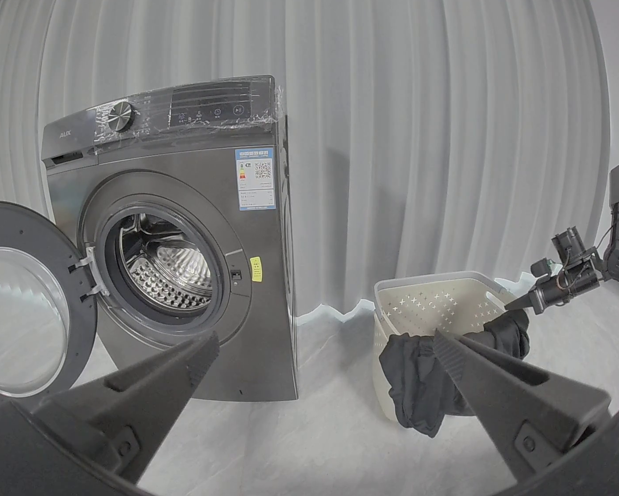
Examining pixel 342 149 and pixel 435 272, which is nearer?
pixel 342 149

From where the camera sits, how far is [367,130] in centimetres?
77.4

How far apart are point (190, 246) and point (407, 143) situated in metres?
0.866

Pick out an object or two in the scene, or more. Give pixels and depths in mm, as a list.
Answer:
- drum (162,271): 715 mm

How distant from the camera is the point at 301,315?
3.418 ft

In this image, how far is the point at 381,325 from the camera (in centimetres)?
53.3

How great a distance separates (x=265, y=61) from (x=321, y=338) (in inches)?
44.45

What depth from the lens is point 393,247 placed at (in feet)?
3.075

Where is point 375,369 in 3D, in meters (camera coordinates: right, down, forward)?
(0.201, 0.388, 0.668)

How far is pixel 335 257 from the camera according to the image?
970 millimetres

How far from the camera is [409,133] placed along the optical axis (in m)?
0.732

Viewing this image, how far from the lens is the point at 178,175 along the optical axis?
0.382 metres

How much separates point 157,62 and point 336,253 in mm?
1106

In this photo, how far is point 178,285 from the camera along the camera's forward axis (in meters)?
0.701

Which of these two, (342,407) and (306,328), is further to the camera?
(306,328)

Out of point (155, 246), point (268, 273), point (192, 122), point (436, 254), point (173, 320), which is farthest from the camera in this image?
point (436, 254)

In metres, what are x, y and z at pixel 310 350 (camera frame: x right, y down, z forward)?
(0.001, 0.409, 0.885)

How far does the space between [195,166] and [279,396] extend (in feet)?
2.167
